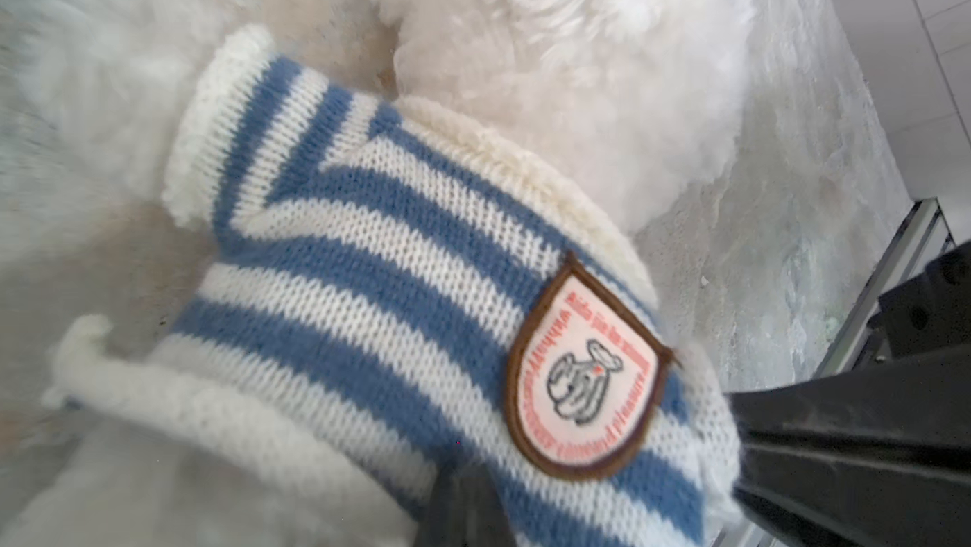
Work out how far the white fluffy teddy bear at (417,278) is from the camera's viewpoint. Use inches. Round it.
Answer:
Its depth is about 4 in.
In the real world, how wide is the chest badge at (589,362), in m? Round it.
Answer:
0.03 m or so.
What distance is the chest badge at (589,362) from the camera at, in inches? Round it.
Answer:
Around 4 in.
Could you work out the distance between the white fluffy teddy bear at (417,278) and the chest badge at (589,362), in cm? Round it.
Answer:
I get 4 cm.
